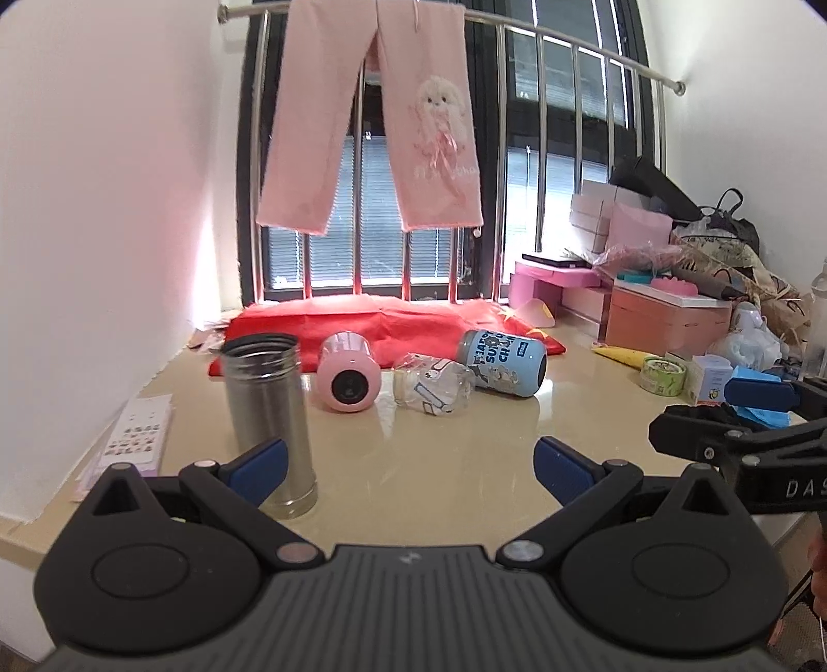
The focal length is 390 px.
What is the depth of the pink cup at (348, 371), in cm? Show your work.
True size ≈ 7.8 cm
Edge pixels: (317, 371), (380, 371)
Size in the image = 380 − 317 = 63 px
Distance = focal length × true size / size in the image = 390 × 7.8 / 63 = 48.3 cm
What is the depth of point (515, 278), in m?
1.040
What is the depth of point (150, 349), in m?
0.565
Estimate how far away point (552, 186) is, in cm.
103.7
